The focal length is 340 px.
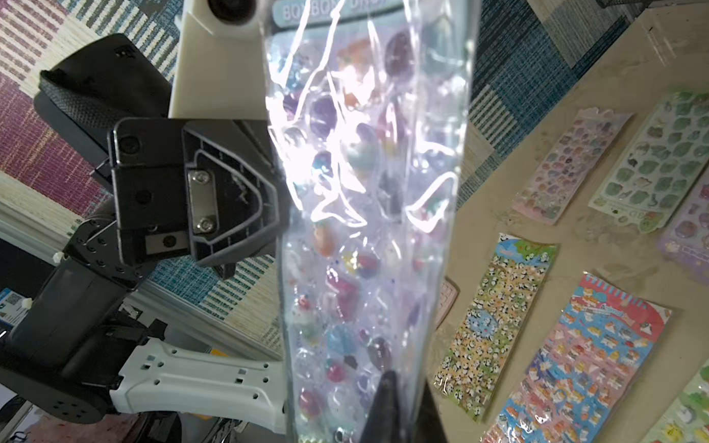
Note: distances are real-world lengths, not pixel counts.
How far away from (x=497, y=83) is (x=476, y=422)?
53.0cm

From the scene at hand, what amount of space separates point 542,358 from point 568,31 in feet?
1.851

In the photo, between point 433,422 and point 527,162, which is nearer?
point 433,422

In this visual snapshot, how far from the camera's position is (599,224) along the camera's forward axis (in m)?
0.390

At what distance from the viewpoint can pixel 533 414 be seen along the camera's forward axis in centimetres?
35.1

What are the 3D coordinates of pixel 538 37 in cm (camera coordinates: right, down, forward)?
(35.0, -32.7, 58.5)

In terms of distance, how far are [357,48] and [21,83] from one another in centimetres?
72.1

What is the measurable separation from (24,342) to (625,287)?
567mm

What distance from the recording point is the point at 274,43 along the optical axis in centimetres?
9.7

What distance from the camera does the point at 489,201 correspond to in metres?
0.585

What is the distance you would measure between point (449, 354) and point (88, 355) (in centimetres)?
39.8

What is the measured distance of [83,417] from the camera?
38.8 centimetres

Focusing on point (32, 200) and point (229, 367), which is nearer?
point (229, 367)

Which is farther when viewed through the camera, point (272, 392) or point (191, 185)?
point (272, 392)

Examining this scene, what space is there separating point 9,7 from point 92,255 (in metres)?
0.500

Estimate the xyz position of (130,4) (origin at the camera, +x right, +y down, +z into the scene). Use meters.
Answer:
(-0.331, -0.306, 0.542)

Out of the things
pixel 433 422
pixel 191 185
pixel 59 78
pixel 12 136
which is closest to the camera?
pixel 433 422

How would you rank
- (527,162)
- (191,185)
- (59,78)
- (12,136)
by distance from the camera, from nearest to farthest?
(191,185), (59,78), (527,162), (12,136)

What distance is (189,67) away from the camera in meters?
0.175

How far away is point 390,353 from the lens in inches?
4.03

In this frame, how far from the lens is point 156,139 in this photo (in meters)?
0.172

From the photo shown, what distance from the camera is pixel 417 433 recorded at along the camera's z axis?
0.072m

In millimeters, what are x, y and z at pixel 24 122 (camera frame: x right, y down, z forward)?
(-511, -149, 606)
